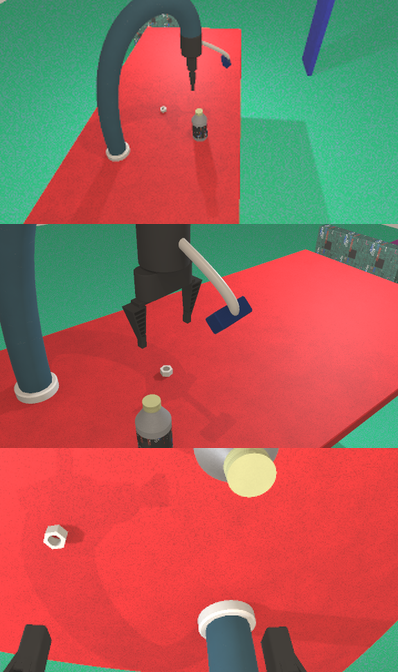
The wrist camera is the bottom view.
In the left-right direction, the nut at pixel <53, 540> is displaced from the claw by 12.6 centimeters left.
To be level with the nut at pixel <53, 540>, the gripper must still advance 23.6 centimeters.
